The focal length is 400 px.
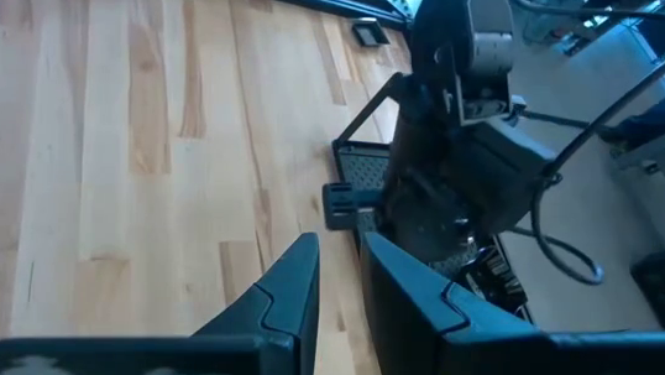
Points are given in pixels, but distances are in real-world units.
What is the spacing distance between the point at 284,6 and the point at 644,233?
117.29 inches

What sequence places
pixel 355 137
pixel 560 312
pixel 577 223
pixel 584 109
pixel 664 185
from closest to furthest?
1. pixel 355 137
2. pixel 560 312
3. pixel 577 223
4. pixel 664 185
5. pixel 584 109

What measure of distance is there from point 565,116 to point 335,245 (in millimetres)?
2986

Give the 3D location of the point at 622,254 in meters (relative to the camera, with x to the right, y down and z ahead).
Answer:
(1.707, 0.394, 2.453)

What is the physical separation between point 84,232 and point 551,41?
3.944m

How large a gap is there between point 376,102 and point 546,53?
3430 mm

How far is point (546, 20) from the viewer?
327.2 centimetres

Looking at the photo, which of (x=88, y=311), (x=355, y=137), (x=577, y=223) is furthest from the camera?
(x=577, y=223)

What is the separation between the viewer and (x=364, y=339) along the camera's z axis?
0.456m

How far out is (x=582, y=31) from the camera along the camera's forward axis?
11.001ft

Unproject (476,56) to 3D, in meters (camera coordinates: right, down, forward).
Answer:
(0.102, -0.093, 0.291)

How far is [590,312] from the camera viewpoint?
206.6cm

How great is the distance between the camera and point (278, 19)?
63.7cm

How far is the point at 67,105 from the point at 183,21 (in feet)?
0.678

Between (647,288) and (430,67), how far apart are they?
2718 millimetres

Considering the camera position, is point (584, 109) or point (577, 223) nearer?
point (577, 223)

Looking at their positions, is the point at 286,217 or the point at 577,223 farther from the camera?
the point at 577,223

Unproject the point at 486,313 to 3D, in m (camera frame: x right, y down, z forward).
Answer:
(0.025, 0.020, 0.066)

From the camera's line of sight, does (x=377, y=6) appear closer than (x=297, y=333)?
No

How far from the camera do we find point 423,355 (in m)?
0.068

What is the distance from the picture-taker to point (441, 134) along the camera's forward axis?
32.6 cm

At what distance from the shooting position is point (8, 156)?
0.362 metres

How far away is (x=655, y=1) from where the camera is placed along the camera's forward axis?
320.2cm
